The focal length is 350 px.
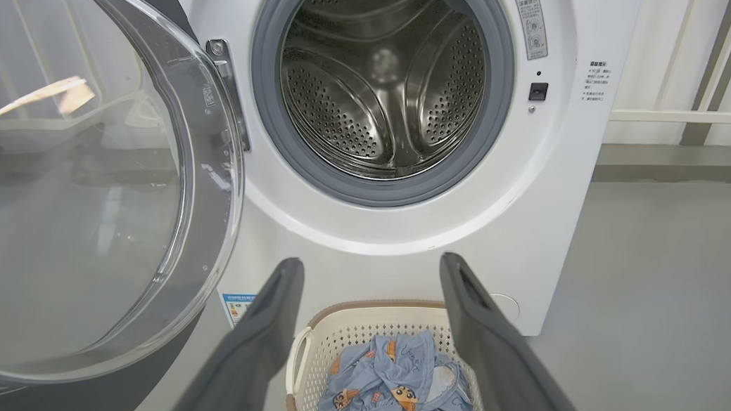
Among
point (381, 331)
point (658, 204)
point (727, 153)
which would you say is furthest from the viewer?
point (727, 153)

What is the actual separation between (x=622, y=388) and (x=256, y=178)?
664mm

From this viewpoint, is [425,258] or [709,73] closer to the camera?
[425,258]

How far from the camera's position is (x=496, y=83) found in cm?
41.3

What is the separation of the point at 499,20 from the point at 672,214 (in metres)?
1.045

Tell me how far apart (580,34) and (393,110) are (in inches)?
16.81

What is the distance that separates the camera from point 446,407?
0.478 meters

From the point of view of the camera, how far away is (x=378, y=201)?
50.4 cm

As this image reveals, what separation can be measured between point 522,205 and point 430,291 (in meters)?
0.201

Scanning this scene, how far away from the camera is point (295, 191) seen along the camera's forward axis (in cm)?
50.0

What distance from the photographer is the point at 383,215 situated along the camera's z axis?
516 millimetres

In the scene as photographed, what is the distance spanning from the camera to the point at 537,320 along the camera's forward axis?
58.9cm

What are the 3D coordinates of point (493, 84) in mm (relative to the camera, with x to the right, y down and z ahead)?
(157, -147, 413)

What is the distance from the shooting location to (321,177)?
1.610 ft

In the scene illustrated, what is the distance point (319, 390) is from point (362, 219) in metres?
0.265

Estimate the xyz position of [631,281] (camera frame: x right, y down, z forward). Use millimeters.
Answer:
(611, 176, 754)

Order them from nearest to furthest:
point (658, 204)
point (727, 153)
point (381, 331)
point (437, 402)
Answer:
1. point (437, 402)
2. point (381, 331)
3. point (658, 204)
4. point (727, 153)

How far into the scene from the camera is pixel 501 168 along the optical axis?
0.466 metres

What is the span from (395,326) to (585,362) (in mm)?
343

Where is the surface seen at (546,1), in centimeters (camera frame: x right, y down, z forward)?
(19.9, -22.5, 36.4)

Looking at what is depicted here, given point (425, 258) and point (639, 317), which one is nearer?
point (425, 258)

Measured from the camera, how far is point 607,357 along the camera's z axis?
0.584 meters

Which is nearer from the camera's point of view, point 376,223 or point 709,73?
point 376,223
